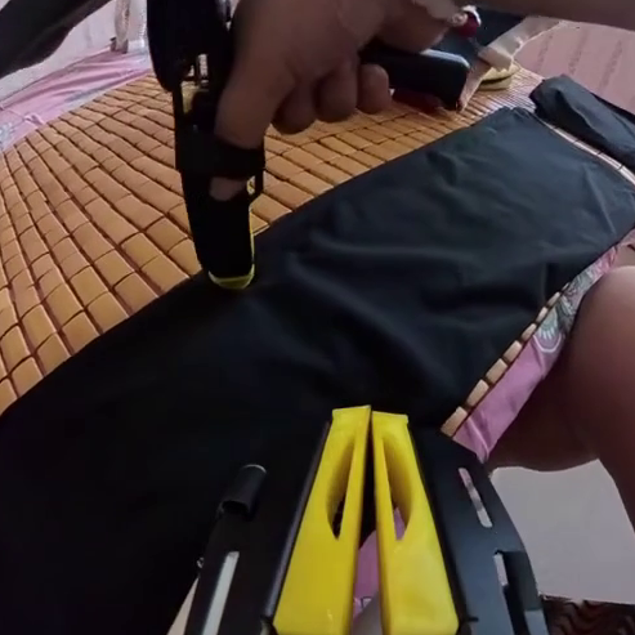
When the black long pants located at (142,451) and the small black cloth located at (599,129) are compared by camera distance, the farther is the small black cloth.
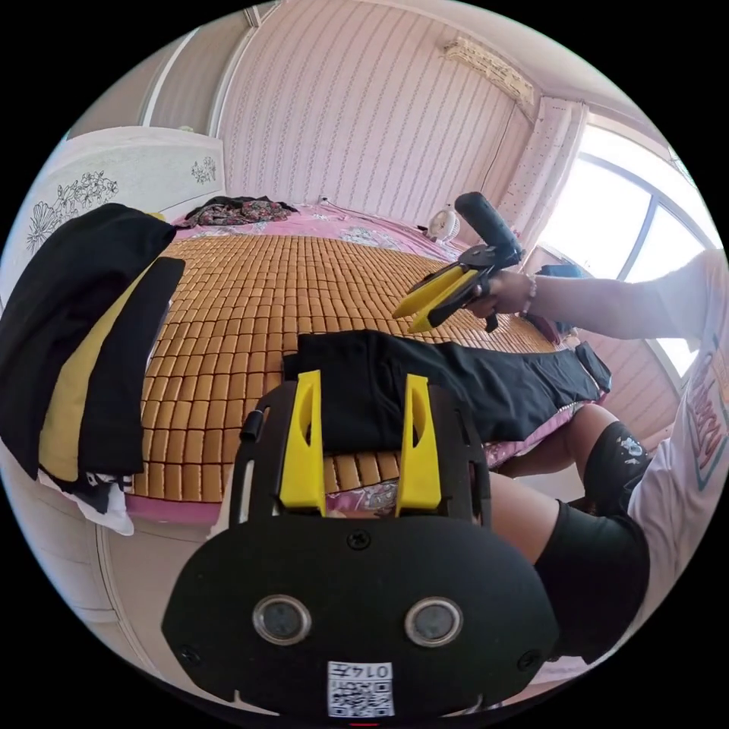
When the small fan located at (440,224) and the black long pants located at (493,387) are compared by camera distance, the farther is the small fan.
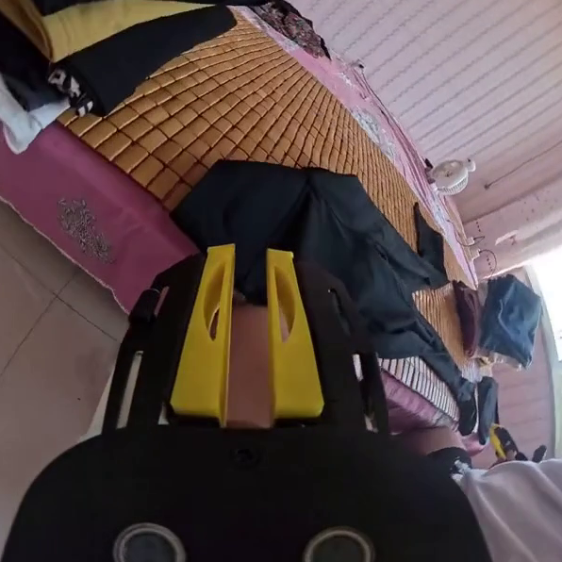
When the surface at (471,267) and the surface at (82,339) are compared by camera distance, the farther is the surface at (471,267).
